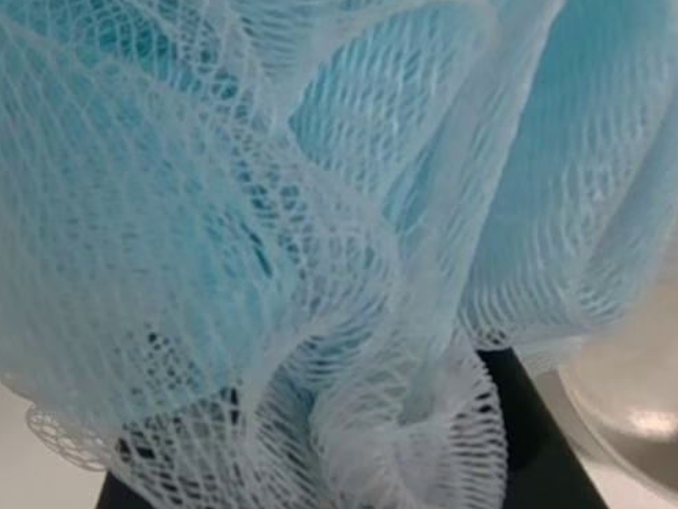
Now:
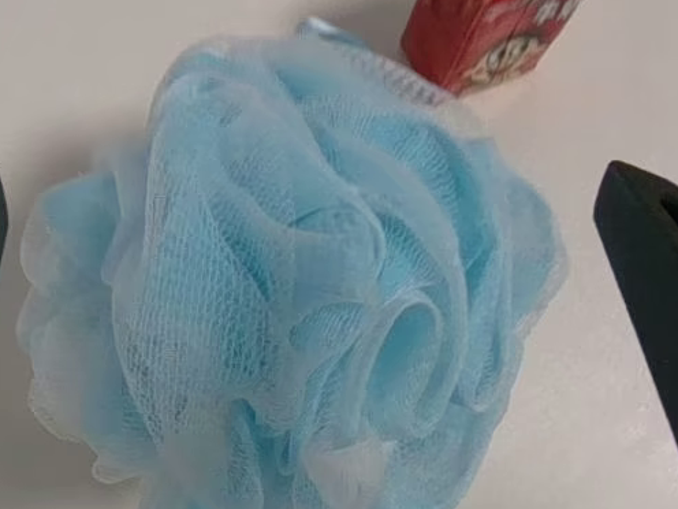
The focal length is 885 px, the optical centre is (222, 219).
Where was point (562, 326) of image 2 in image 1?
out of view
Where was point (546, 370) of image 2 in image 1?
out of view
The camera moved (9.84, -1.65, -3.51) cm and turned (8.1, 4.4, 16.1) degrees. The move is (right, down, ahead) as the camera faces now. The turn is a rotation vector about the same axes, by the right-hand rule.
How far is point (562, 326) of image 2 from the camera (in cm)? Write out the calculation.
Same point in image 1: out of view, so can't triangulate
Depth ≈ 34.7 cm
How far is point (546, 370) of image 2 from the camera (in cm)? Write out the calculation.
Same point in image 1: out of view, so can't triangulate
Depth ≈ 34.2 cm
